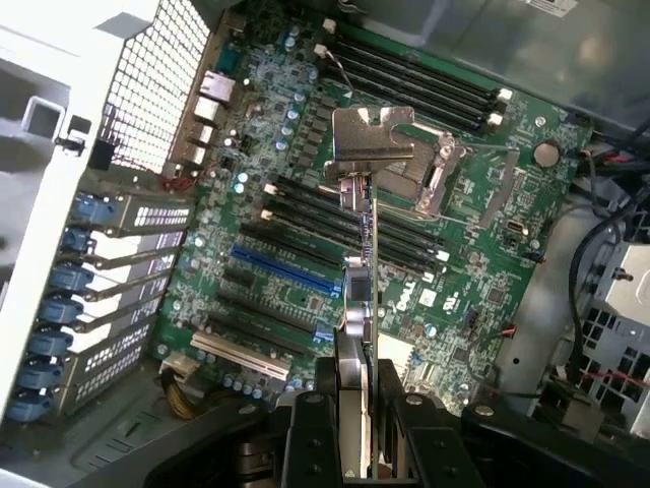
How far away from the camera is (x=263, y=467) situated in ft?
0.316

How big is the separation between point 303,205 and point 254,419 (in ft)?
0.808

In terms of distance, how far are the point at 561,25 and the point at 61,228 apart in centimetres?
29.2

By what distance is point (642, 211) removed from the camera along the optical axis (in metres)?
0.319

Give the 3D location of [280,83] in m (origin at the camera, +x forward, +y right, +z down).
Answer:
(0.327, -0.036, -0.135)

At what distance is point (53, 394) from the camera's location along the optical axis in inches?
9.36

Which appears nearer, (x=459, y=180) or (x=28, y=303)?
(x=28, y=303)

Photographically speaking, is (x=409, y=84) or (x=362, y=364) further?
(x=409, y=84)

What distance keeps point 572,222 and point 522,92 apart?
117mm

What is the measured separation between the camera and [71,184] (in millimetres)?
187

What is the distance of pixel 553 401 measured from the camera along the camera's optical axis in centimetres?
28.3

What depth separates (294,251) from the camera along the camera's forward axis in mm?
327

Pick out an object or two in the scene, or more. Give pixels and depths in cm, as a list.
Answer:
- thin green-and-black gpu card (368,153): 12.9 cm
- green motherboard (476,295): 33.4 cm

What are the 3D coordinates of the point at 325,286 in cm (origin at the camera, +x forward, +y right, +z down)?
(33.1, 0.1, 3.1)

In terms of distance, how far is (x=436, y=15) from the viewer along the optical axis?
0.271 meters

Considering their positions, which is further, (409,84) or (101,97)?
(409,84)

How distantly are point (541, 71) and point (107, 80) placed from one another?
28.0 cm

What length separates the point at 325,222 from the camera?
331 mm
